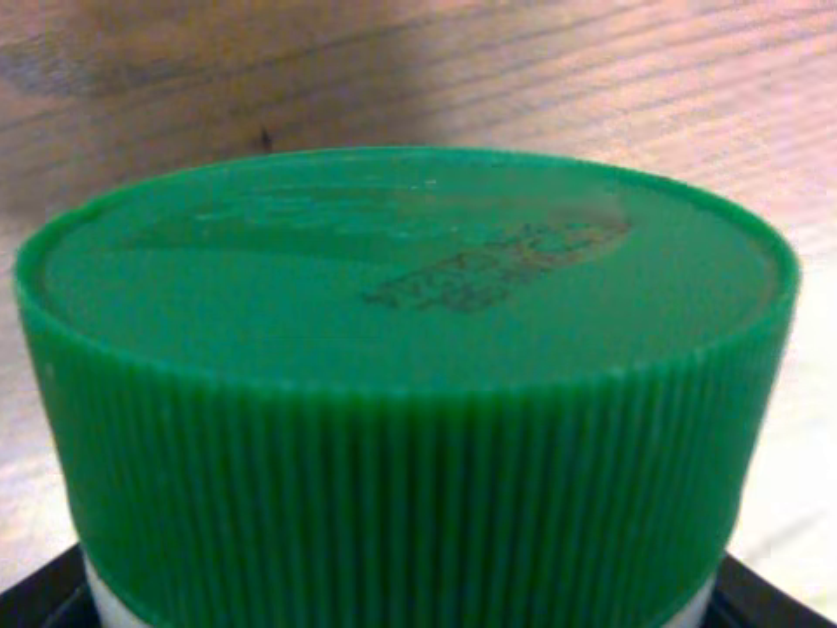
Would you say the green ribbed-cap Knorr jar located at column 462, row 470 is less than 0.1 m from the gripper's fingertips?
yes
